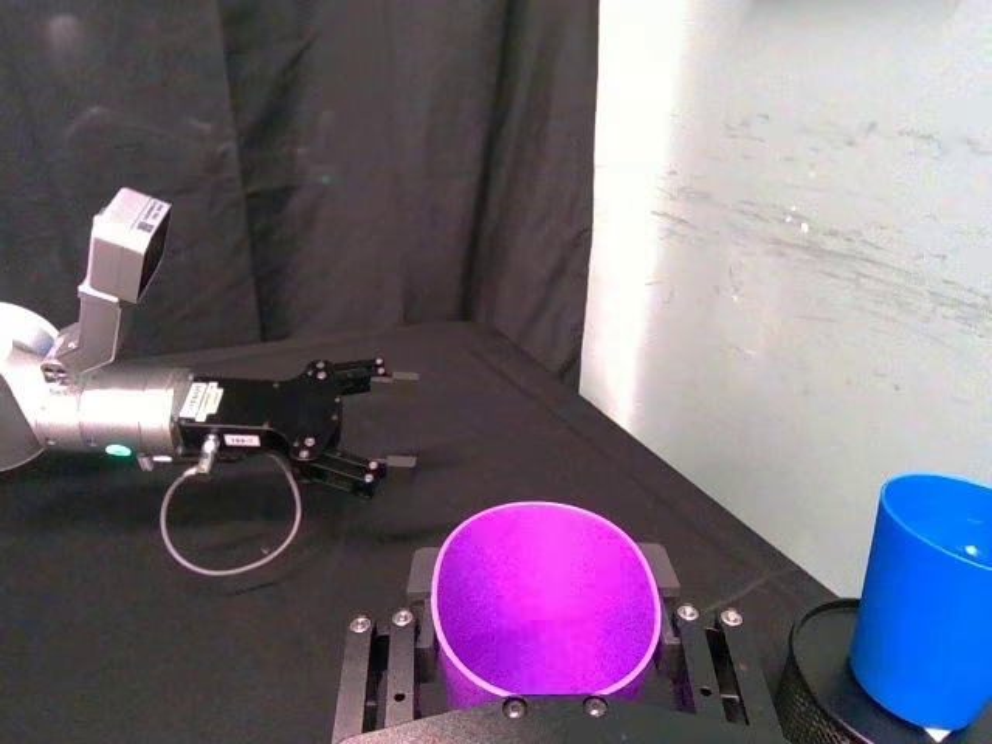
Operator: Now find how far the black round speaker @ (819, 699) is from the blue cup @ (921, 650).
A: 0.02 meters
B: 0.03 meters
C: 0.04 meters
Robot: C
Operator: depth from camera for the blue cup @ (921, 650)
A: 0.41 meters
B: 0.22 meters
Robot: B
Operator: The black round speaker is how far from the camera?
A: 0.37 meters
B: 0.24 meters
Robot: B
